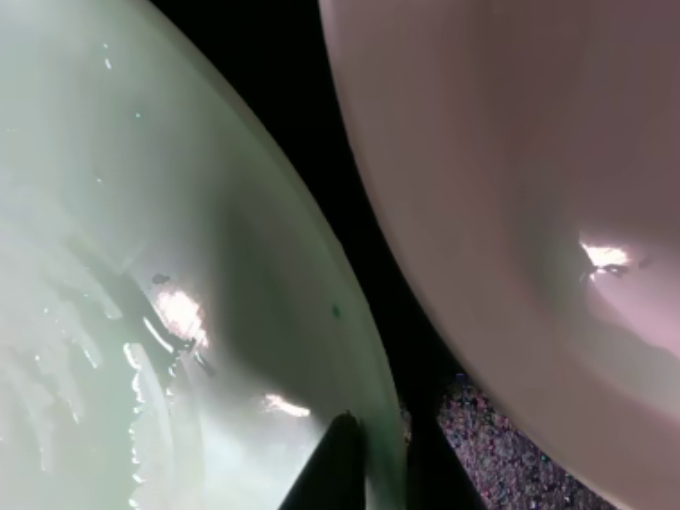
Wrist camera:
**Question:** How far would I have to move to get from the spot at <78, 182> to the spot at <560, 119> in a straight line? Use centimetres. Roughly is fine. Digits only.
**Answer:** 7

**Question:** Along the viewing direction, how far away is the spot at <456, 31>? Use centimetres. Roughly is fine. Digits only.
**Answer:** 8

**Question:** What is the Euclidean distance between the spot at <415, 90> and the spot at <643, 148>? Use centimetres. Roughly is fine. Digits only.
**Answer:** 3

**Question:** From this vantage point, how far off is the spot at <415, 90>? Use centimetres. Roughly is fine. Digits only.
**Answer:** 8

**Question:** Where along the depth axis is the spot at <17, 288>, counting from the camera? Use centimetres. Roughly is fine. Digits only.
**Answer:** 10

